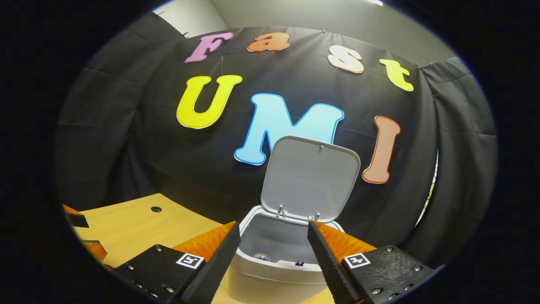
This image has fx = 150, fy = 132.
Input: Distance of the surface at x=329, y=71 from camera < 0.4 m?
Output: No.
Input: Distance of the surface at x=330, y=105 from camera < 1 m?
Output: Yes.
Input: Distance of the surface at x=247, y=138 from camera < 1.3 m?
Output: Yes.
